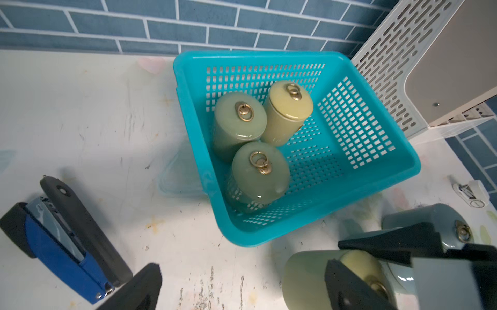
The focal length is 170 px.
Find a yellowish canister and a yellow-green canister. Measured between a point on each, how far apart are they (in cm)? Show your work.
Yellowish canister: at (289, 106), depth ~ 28.3 cm
Yellow-green canister: at (240, 118), depth ~ 24.5 cm
Gap across the image ~ 8.3 cm
Depth gap = 28.3 - 24.5 = 3.8 cm
Straight-line distance = sqrt(gap across the image**2 + depth gap**2) = sqrt(8.3**2 + 3.8**2) = 9.1 cm
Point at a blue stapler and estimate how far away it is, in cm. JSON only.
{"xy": [50, 226], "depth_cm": 20.7}
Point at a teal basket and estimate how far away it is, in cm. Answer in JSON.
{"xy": [349, 154], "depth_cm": 37.5}
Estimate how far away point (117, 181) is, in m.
0.266
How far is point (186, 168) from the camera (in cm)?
29.9
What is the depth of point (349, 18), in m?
0.453
